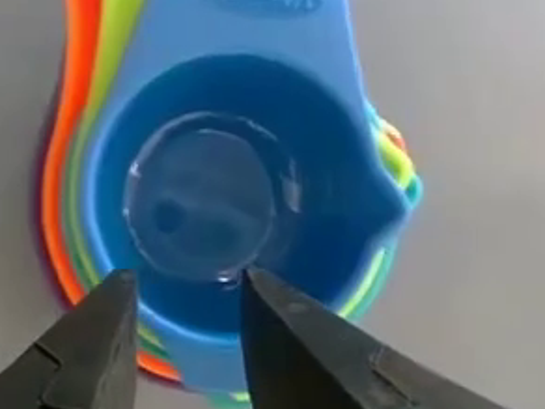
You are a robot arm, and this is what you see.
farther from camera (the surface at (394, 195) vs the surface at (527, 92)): the surface at (527, 92)
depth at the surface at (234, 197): 13.1 cm
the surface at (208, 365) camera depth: 11.6 cm
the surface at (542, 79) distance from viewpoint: 22.6 cm
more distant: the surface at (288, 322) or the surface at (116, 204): the surface at (116, 204)
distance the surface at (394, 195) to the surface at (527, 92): 12.7 cm
